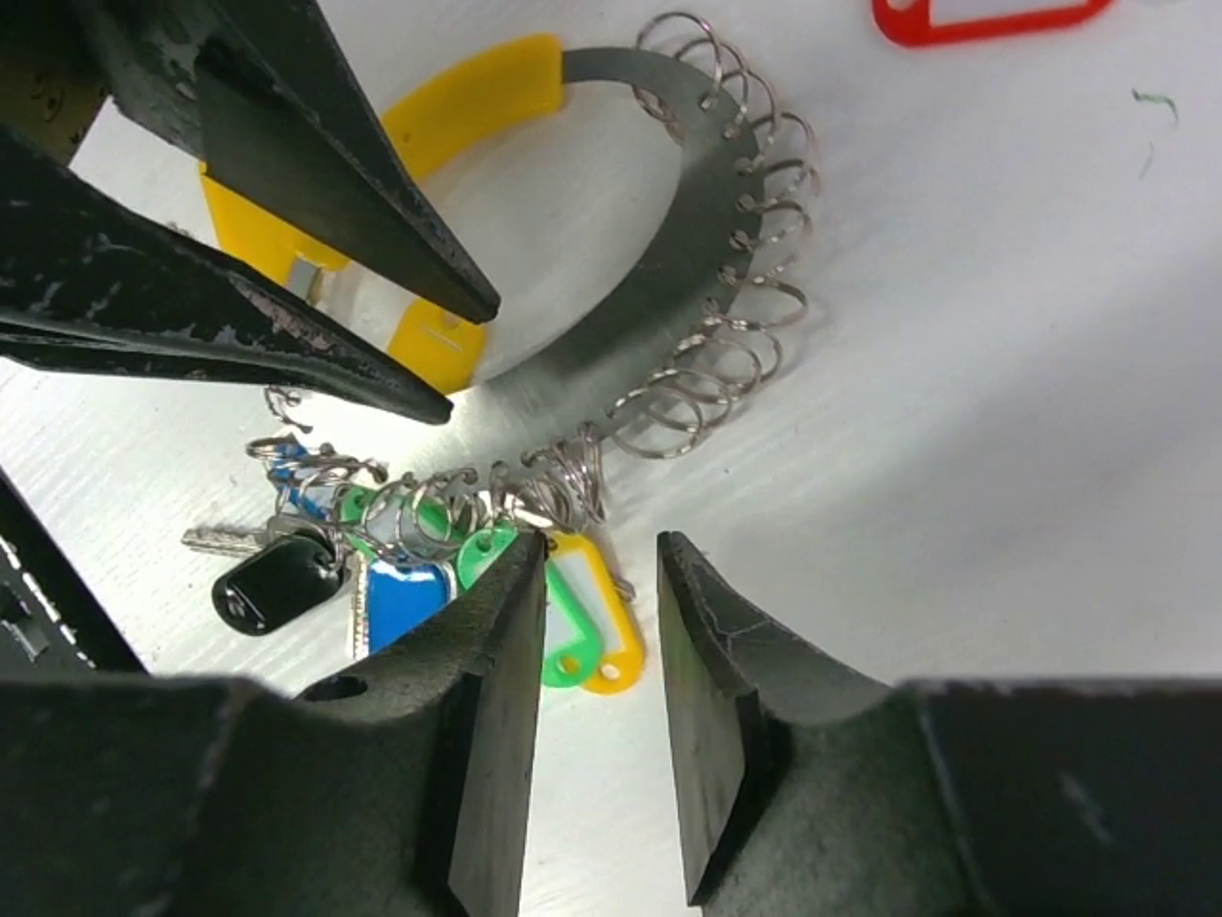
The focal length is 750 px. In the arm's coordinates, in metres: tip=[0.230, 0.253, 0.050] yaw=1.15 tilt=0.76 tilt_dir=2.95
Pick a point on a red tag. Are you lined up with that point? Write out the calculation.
Red tag: at (969, 27)
Where the gripper would land, going straight down: (636, 503)
Gap right in the image: about 0.070 m
Gap up in the image: about 0.106 m
Image right, in the arm's axes = (cos(yaw), sin(yaw)) = (cos(1.15), sin(1.15)) = (0.408, 0.913)
Image up, in the arm's axes = (-sin(yaw), cos(yaw)) = (-0.913, 0.408)
Move = gap right * image right + gap up * image up = 0.070 * (0.408, 0.913) + 0.106 * (-0.913, 0.408) = (-0.068, 0.107) m
Goal = tip + move = (0.230, 0.253) + (-0.068, 0.107) = (0.162, 0.360) m
Length of the move = sqrt((-0.068)^2 + 0.107^2) = 0.127 m
Lined up (within 0.02 m)? 0.127 >= 0.02, so no
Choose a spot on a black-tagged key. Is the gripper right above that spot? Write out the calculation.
Black-tagged key: at (294, 574)
Where the gripper would land, going straight down: (636, 503)
Gap right in the image: about -0.096 m
Gap up in the image: about -0.025 m
Image right, in the arm's axes = (cos(yaw), sin(yaw)) = (cos(1.15), sin(1.15)) = (0.408, 0.913)
Image up, in the arm's axes = (-sin(yaw), cos(yaw)) = (-0.913, 0.408)
Move = gap right * image right + gap up * image up = -0.096 * (0.408, 0.913) + (-0.025) * (-0.913, 0.408) = (-0.016, -0.098) m
Goal = tip + move = (0.230, 0.253) + (-0.016, -0.098) = (0.214, 0.155) m
Length of the move = sqrt((-0.016)^2 + (-0.098)^2) = 0.099 m
Lined up (within 0.02 m)? 0.099 >= 0.02, so no
